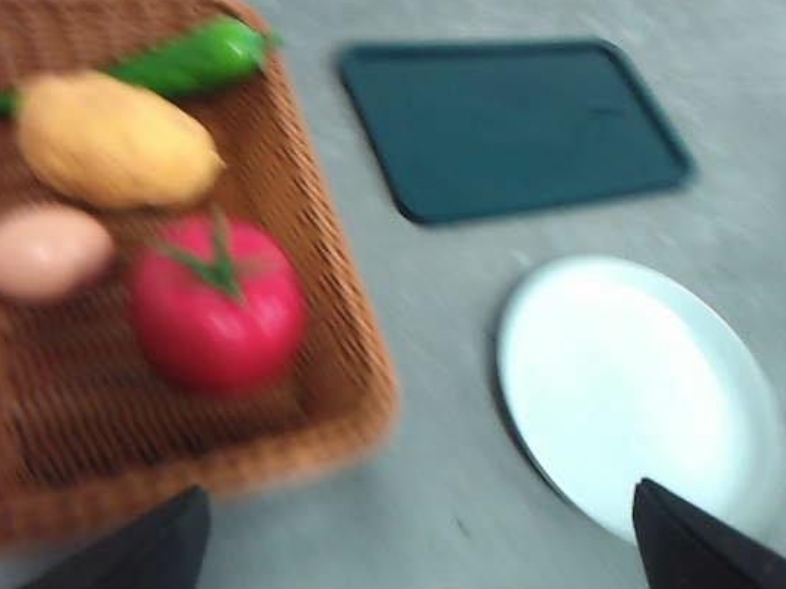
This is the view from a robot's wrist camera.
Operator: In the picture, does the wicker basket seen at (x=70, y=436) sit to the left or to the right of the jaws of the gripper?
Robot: left
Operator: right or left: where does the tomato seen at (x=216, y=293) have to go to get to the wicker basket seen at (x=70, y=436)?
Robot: left
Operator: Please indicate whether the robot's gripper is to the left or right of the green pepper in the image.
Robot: right
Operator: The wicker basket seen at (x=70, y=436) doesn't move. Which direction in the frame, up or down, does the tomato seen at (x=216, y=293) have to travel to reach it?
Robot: down
